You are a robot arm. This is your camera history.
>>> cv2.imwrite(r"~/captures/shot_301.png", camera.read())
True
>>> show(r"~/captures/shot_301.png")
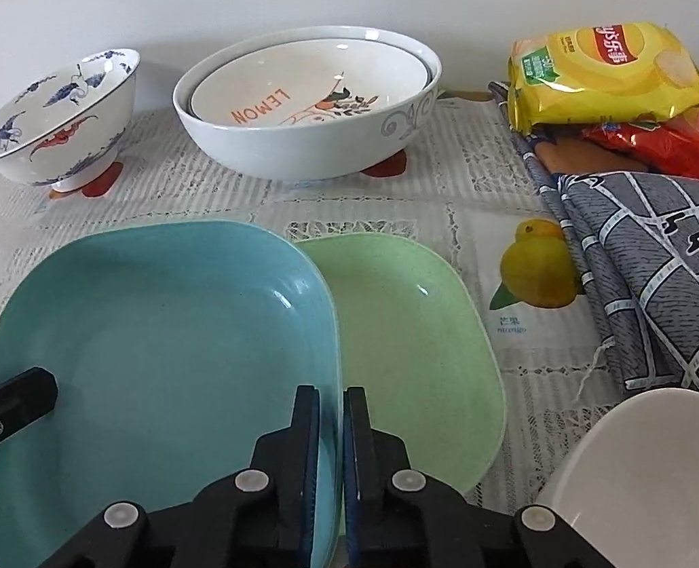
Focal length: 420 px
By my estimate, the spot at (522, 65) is 0.287 m from the camera.
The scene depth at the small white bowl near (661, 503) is 0.143 m.
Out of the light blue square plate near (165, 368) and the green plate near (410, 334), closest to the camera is the light blue square plate.
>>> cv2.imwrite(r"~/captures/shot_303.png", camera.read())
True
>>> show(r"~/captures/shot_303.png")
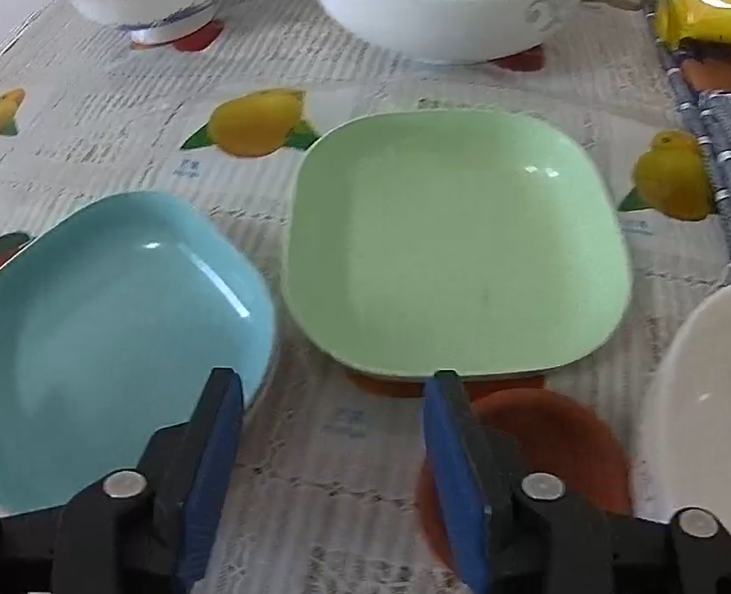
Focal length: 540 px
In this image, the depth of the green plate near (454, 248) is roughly 0.249 m.
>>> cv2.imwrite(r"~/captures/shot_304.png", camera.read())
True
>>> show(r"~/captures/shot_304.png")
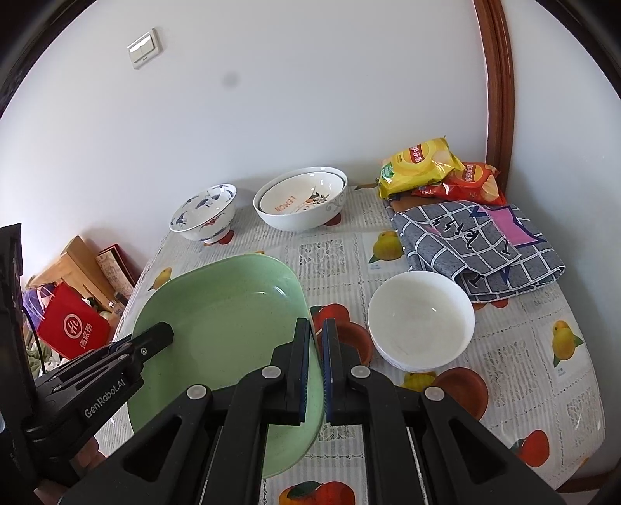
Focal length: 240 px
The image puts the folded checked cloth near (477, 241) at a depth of 0.320 m.
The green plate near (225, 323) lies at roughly 0.165 m from the camera.
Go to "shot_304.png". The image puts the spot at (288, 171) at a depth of 0.559 m.
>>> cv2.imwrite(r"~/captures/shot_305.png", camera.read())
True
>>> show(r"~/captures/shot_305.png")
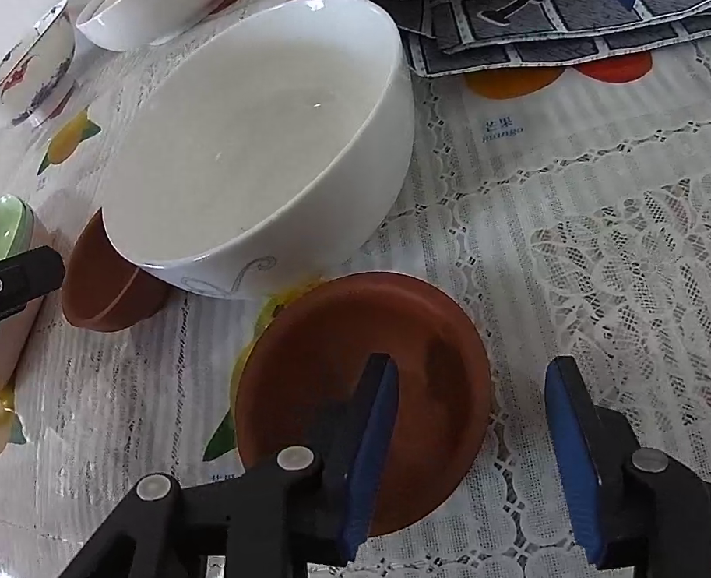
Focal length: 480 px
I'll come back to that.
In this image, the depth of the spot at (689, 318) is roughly 0.115 m.
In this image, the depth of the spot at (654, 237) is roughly 0.130 m.
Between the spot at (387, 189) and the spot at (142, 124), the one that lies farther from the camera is the spot at (142, 124).
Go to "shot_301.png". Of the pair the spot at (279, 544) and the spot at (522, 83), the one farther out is the spot at (522, 83).
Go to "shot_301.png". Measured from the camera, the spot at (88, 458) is 0.136 m away.
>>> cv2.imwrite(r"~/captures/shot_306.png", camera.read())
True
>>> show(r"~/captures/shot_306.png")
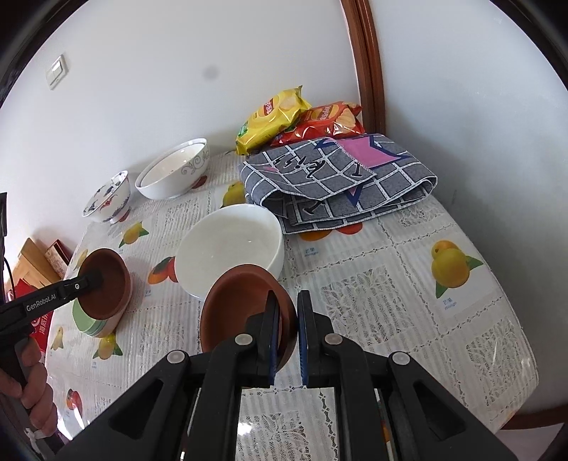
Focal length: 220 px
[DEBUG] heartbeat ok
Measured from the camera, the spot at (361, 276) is 0.225 m away.
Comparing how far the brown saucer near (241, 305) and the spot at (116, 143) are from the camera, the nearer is the brown saucer near (241, 305).
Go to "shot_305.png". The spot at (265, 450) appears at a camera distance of 0.126 m.
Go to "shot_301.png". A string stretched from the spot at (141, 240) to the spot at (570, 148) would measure 0.317 m.
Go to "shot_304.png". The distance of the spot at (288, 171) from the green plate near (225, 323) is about 0.480 m.
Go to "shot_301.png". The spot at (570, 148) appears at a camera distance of 0.298 m.
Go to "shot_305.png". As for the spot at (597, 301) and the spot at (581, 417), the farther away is the spot at (597, 301).
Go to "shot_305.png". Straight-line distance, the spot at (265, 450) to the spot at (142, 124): 0.140 m.
